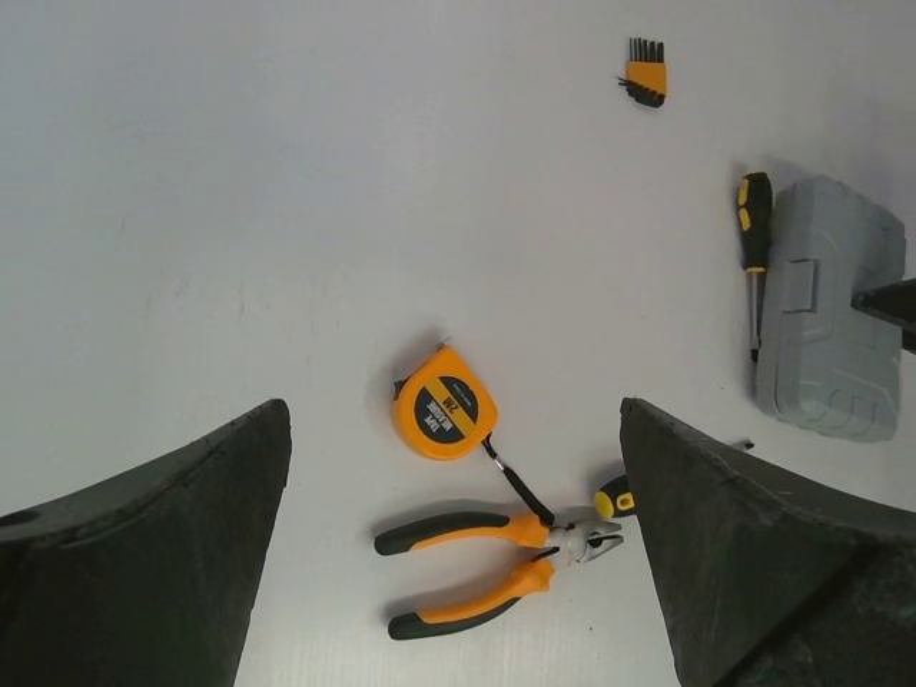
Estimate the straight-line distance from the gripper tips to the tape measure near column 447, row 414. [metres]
approx 0.189 m
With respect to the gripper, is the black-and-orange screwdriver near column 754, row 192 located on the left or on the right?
Right, I think.
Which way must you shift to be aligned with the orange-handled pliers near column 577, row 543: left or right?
Easy: right.
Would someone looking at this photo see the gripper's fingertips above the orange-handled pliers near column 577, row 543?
Yep.
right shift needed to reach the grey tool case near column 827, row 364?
yep
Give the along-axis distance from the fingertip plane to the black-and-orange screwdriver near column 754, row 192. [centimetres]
31.0 cm forward.
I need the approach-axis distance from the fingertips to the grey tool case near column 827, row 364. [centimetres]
It's 17.1 cm.
